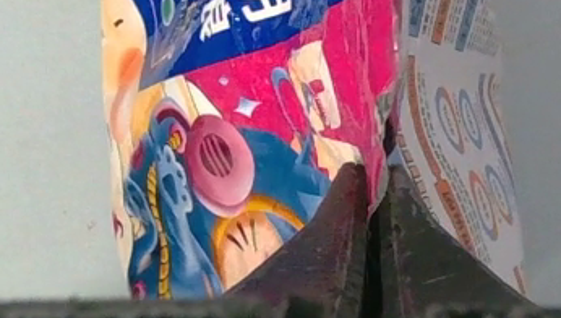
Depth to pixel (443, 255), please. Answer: 9.3 cm.
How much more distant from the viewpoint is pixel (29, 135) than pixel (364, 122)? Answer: 24.5 cm.
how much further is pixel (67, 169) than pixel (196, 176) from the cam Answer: 16.9 cm.
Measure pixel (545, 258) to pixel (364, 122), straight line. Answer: 31.7 cm.
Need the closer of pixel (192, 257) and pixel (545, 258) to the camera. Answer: Pixel (192, 257).
